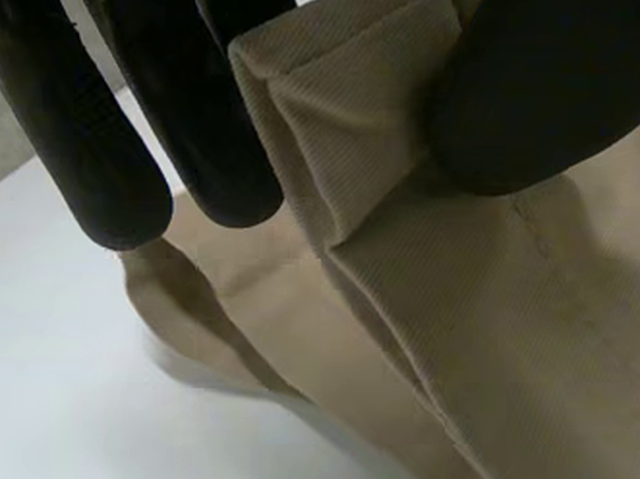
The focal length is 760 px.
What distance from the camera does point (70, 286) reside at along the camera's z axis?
453 millimetres

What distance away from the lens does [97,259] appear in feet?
1.516

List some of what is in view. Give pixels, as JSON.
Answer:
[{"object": "hem", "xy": [360, 134]}]

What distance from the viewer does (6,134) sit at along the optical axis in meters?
0.652

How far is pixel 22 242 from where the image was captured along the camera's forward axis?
53.5 cm
